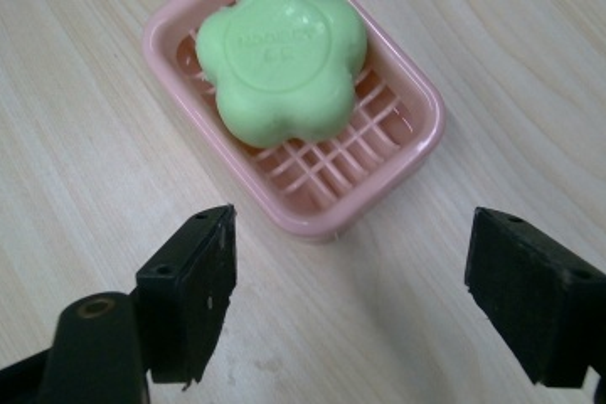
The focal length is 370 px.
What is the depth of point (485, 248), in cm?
9.0
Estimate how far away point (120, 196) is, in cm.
17.8
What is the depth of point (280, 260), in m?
0.17
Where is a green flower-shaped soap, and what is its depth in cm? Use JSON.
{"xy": [285, 66], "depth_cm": 13.0}
